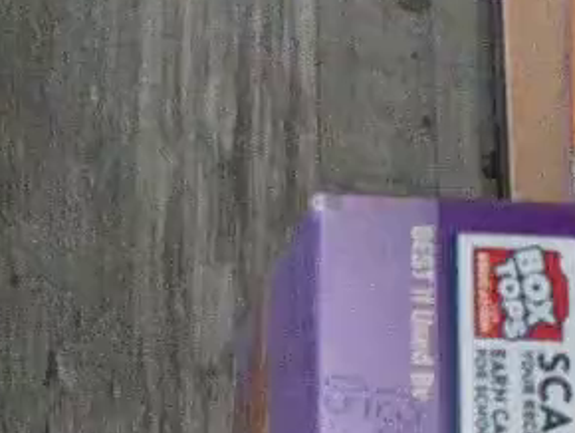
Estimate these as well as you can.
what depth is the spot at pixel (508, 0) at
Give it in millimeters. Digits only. 435
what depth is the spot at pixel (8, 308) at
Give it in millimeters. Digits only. 473
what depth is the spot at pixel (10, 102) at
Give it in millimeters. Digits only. 492
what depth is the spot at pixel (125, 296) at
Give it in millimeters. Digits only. 474
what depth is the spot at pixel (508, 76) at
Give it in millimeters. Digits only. 430
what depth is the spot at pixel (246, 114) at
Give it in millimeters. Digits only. 493
